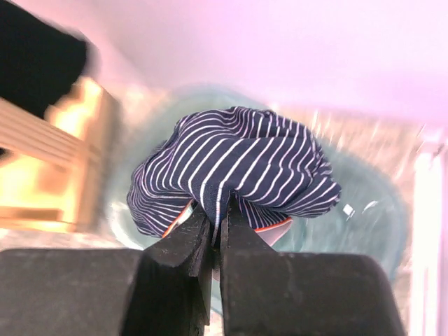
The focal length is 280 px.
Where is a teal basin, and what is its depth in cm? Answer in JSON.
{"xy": [366, 224], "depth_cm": 41.9}
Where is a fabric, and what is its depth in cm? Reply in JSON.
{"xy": [255, 157], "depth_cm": 12.6}
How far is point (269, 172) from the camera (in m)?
0.12
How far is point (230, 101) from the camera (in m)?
0.41
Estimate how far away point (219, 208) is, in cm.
11.5
